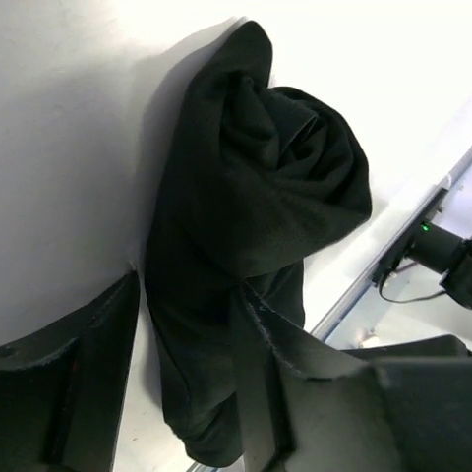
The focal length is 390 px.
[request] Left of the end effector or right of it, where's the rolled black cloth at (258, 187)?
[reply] right
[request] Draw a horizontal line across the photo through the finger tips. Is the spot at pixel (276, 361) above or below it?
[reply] below
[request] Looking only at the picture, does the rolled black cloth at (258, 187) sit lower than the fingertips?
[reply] no
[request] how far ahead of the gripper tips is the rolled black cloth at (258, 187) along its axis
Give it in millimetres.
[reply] 5 mm
